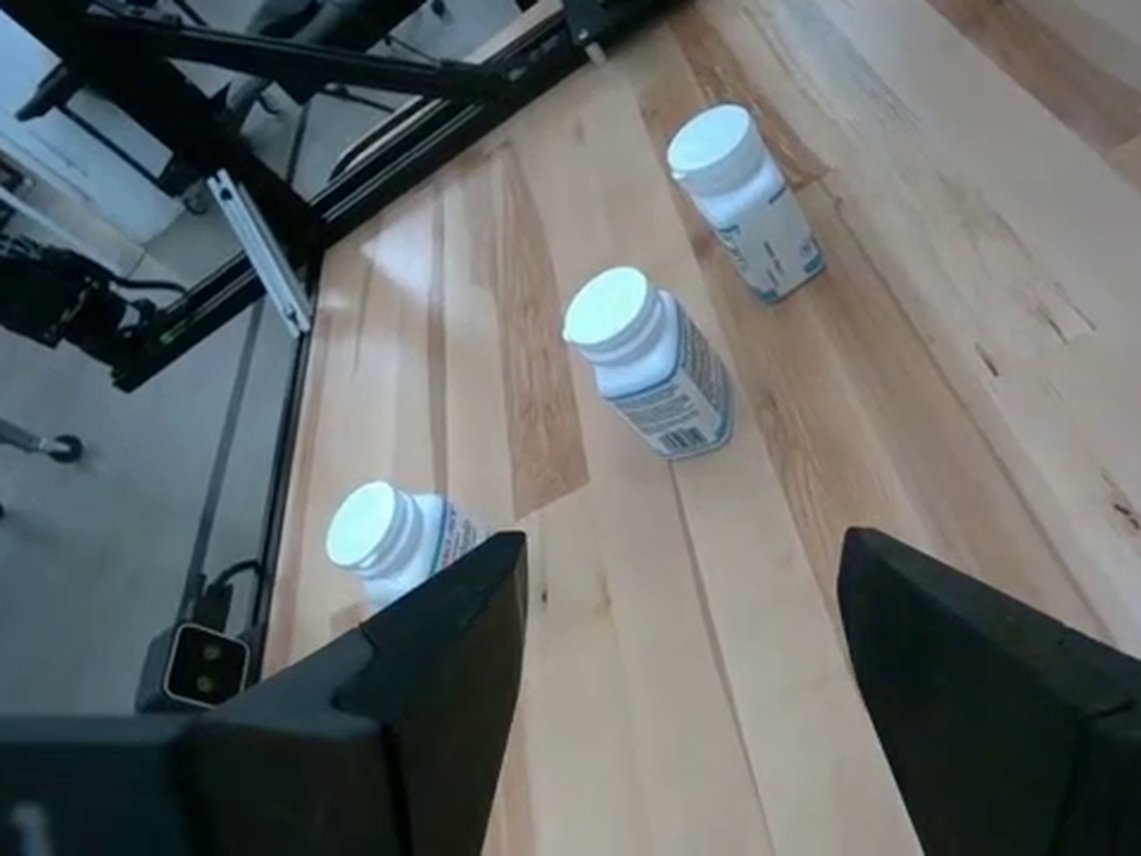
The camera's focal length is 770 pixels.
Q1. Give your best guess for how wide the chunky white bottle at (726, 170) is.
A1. 3.7 centimeters.

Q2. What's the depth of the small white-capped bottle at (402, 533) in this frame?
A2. 32.5 centimeters.

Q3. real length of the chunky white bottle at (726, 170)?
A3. 9.2 centimeters.

